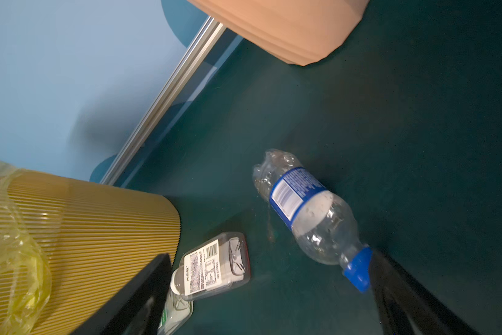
In the camera view, which side of the blue cap near <356, 271>, left or right, faces away from the gripper?
A) left
B) right
B
If the photo were flipped vertically, which side would the blue cap near <356, 271> be on, left or right?
A) right
B) left
A
